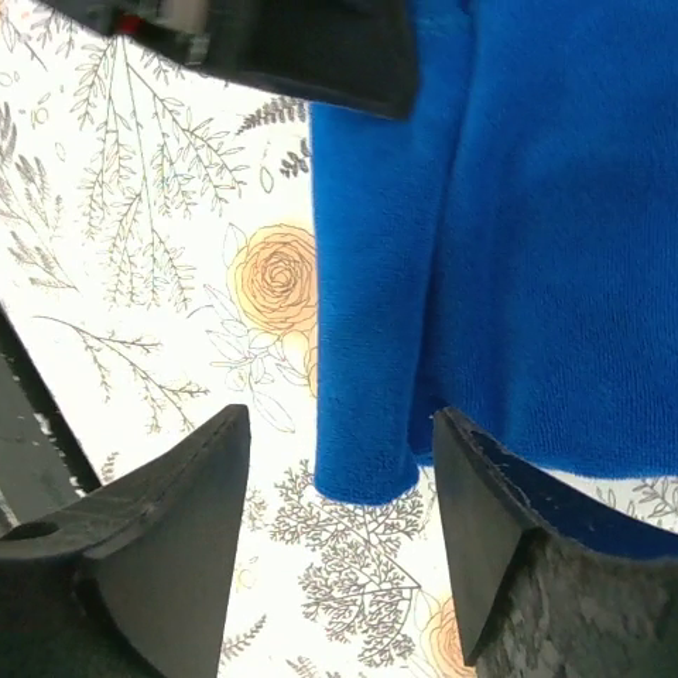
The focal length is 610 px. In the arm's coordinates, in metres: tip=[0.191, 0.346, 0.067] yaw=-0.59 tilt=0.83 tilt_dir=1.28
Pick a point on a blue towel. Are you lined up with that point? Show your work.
Blue towel: at (626, 243)
Spot straight below the gripper: (377, 393)
Gap right in the image ≈ 0.068 m
Gap up in the image ≈ 0.043 m
Image right, in the arm's axes = (cos(yaw), sin(yaw)) = (cos(-0.59), sin(-0.59)) = (0.831, -0.556)
Image up, in the arm's axes = (-sin(yaw), cos(yaw)) = (0.556, 0.831)
Move = gap right × image right + gap up × image up = 0.068 × (0.831, -0.556) + 0.043 × (0.556, 0.831) = (0.080, -0.002) m
Goal = tip + move = (0.191, 0.346) + (0.080, -0.002) = (0.271, 0.344) m
Distance to move = √(0.080² + (-0.002)²) = 0.080 m
Lined up (within 0.02 m)? 0.080 ≥ 0.02, so no
